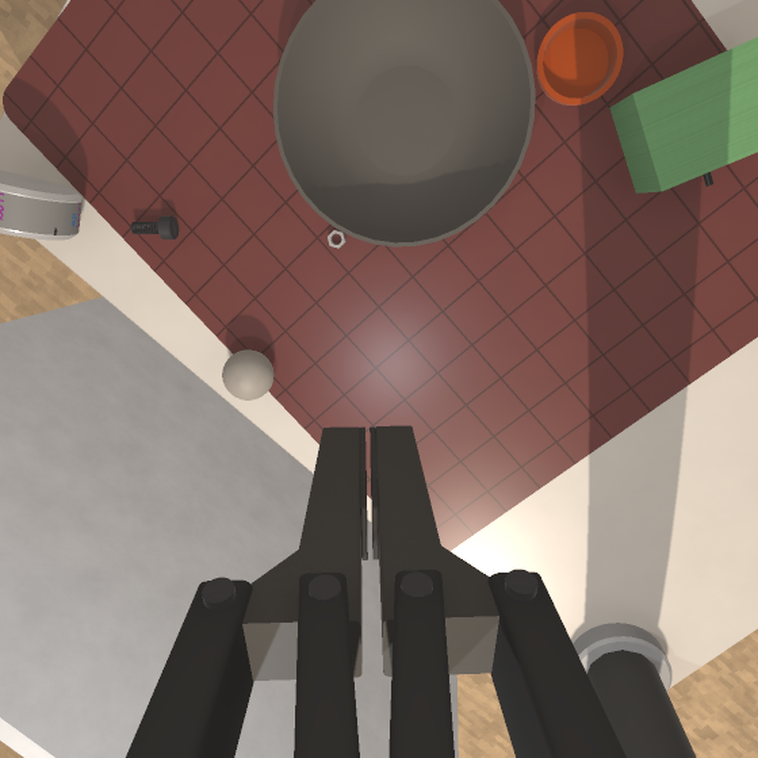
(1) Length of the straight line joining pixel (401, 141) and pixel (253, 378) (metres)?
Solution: 0.218 m
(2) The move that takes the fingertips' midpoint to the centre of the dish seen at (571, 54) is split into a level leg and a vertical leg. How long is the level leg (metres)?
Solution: 0.180 m
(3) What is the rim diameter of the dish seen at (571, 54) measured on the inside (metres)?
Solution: 0.049 m
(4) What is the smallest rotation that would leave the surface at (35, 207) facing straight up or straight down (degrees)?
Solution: 51°
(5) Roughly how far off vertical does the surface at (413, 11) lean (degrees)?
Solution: 43°
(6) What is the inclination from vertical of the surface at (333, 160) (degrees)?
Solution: 50°
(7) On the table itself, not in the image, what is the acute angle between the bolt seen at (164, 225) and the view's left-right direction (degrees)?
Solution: 1°
